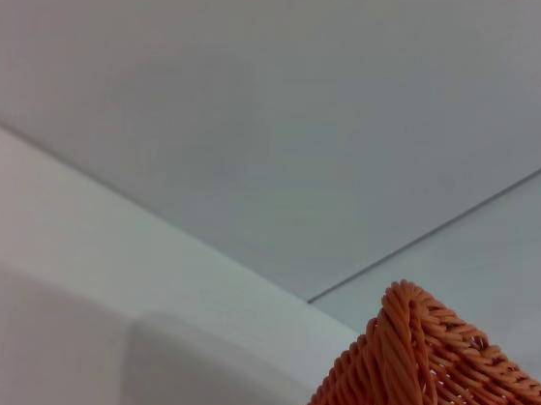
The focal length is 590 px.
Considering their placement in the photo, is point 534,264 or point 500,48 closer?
point 500,48

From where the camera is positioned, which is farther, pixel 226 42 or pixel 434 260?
pixel 434 260

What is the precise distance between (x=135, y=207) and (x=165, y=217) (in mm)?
25

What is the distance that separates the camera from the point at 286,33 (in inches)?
11.46

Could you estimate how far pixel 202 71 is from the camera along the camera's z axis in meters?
0.298

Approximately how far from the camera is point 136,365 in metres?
0.279

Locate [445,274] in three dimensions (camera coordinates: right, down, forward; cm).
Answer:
(14.8, 6.2, 50.0)

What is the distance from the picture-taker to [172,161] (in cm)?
34.0

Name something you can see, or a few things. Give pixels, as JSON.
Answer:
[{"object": "basket", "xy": [421, 375]}]

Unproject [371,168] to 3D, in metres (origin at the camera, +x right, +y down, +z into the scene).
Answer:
(0.065, -0.022, 0.380)

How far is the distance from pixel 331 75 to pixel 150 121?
10.0 centimetres

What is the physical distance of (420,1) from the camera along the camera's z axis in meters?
0.295

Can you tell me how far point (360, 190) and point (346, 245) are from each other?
6.0 centimetres

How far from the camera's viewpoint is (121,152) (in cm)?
32.7

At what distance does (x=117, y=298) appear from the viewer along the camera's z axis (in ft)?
0.967

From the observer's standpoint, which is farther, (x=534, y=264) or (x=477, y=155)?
(x=534, y=264)

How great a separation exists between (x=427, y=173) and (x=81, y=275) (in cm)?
23.2

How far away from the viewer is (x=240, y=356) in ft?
1.174
